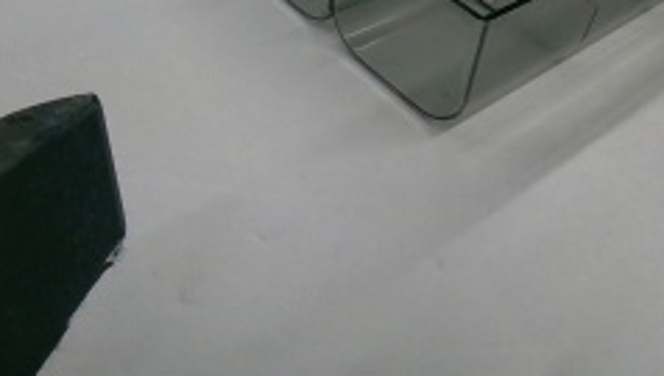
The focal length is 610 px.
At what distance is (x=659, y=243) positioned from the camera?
0.527ft

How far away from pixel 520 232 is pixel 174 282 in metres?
0.090

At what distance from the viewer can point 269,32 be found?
0.690 feet

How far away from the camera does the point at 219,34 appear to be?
20.8cm

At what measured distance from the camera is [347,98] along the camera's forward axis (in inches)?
7.53

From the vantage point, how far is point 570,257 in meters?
0.157

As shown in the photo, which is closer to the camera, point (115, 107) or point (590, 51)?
point (115, 107)

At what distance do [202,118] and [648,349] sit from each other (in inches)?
5.37

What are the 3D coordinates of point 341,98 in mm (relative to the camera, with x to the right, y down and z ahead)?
(3, -28, 191)

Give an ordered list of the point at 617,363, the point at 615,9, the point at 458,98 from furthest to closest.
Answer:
1. the point at 615,9
2. the point at 458,98
3. the point at 617,363

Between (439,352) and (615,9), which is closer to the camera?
(439,352)

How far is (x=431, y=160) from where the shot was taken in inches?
6.97

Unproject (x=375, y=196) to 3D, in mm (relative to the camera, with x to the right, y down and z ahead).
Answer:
(12, 2, 168)

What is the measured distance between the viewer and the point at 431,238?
160 mm

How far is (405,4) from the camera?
0.166 metres

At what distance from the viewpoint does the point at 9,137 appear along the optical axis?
0.072 m

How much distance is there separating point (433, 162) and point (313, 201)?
3.8cm

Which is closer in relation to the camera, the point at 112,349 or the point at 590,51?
the point at 112,349

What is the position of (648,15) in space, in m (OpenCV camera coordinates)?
(0.127, -0.069, 0.228)

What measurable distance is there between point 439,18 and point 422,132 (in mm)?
39

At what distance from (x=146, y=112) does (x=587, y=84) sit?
0.473 feet

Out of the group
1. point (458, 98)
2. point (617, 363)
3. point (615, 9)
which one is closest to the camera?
point (617, 363)

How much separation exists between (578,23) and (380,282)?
0.108 metres
